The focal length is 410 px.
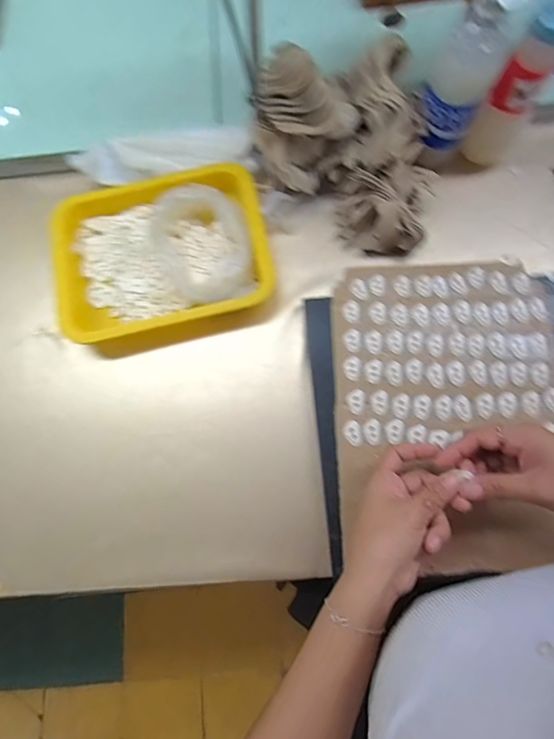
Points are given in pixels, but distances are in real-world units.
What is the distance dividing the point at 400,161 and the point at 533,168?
203mm

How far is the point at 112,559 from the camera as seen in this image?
456 millimetres

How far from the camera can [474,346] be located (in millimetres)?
451

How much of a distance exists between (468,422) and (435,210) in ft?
0.851

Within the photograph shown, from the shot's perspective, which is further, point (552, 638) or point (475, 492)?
point (475, 492)

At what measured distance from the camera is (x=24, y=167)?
21.81 inches

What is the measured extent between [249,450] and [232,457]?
0.021 meters

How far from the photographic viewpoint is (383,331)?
0.458 metres

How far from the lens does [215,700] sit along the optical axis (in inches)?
42.32

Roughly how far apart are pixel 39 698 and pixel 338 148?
140.6 centimetres

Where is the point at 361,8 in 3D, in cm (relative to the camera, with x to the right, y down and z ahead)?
(12.2, -52.2, 55.8)

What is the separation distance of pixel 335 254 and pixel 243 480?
0.291 meters

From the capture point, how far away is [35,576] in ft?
1.482

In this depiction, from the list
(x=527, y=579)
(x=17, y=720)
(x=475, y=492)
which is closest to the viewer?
(x=527, y=579)

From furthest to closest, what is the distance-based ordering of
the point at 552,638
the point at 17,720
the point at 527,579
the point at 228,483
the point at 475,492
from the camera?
the point at 17,720 → the point at 228,483 → the point at 475,492 → the point at 527,579 → the point at 552,638

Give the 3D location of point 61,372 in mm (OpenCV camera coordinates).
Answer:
(-261, 2, 492)

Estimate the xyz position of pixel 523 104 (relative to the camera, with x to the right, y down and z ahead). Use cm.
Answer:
(26.7, -28.8, 43.1)

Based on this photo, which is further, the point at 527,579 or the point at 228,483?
the point at 228,483

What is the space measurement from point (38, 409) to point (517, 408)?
0.541 metres

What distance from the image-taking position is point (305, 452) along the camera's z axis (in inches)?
18.15

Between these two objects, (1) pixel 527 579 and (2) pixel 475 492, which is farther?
(2) pixel 475 492

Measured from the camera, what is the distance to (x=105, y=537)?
461mm

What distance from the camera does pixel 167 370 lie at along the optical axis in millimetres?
486
